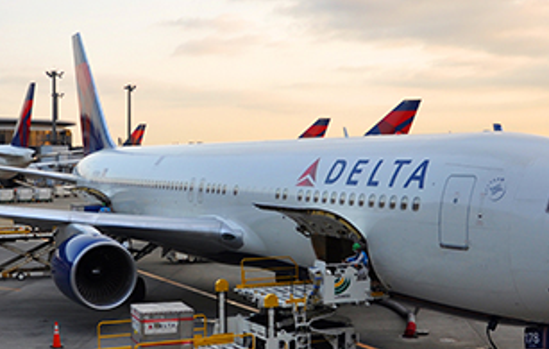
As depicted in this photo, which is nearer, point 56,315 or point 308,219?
point 308,219

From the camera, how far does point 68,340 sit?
18713 millimetres

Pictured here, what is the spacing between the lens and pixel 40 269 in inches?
1173

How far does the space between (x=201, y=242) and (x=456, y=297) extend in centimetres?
820

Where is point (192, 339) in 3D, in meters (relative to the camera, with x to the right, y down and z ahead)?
(-1.62, 3.23, 15.29)

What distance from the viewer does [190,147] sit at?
88.3 feet

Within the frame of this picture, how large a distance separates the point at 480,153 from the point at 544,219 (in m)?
2.16

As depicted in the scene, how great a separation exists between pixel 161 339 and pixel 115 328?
583 cm

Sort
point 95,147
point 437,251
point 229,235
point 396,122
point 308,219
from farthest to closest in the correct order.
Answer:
1. point 396,122
2. point 95,147
3. point 229,235
4. point 308,219
5. point 437,251

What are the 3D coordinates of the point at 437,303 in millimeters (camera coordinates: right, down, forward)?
(3002, 2404, 14920)

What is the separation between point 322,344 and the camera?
1682cm

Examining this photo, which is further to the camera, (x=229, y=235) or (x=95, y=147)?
(x=95, y=147)

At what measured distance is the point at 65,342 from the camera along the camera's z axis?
60.7 feet

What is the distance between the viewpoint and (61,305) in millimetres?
23480

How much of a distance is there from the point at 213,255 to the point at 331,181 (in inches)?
210

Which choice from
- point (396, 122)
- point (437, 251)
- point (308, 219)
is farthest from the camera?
point (396, 122)

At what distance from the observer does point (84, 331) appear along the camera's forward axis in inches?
780

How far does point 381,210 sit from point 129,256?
6.53m

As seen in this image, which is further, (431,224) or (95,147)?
(95,147)

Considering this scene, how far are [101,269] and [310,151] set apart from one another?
5.87m

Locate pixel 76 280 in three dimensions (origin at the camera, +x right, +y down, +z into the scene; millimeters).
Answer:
(-4636, 2467, 18034)

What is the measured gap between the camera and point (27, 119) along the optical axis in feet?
232

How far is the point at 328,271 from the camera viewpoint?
15304 millimetres
